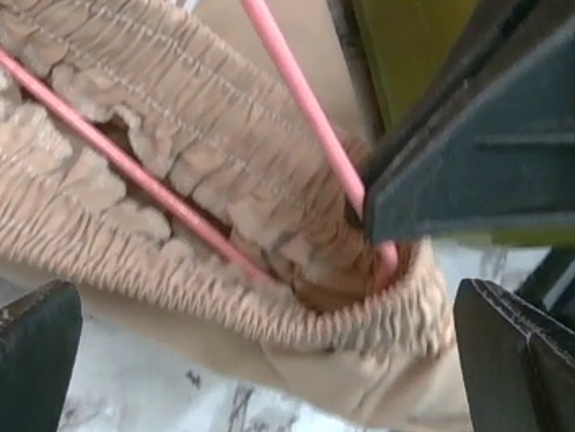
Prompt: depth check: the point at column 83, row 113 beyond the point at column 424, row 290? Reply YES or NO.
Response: YES

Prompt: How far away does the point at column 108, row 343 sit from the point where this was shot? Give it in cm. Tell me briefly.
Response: Somewhere near 27.5 centimetres.

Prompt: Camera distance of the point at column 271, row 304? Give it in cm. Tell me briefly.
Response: The point at column 271, row 304 sits about 19.6 centimetres away.

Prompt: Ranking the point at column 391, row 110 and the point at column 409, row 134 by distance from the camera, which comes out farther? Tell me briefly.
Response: It's the point at column 391, row 110.

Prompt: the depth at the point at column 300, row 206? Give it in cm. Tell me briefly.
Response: 22.0 centimetres or so.

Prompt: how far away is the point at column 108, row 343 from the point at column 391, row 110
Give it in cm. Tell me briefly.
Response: It's about 18.9 centimetres.

